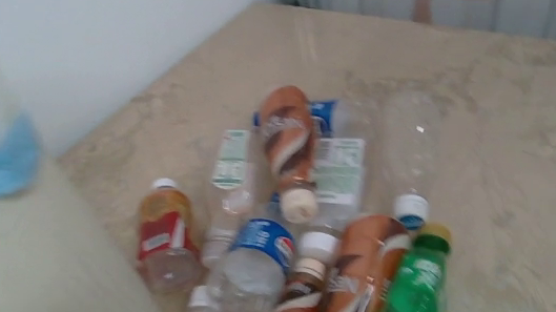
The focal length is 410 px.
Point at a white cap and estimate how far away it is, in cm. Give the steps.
Position in the image: (299, 206)
Opposite edges: (281, 205), (317, 205)
Span in pixels = 317 - 281 = 36 px
Physical span ≈ 3.3 cm
Distance from the camera = focal length * physical span / span in pixels = 410 * 3.3 / 36 = 37.6 cm
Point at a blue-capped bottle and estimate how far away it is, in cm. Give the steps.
Position in the image: (411, 115)
Opposite edges: (384, 156), (436, 158)
Span in pixels = sqrt((436 - 384)^2 + (158 - 156)^2) = 52 px
Physical span ≈ 5.0 cm
Distance from the camera = focal length * physical span / span in pixels = 410 * 5.0 / 52 = 39.4 cm
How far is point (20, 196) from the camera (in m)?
0.197
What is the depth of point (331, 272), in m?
0.346
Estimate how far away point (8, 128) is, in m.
0.192
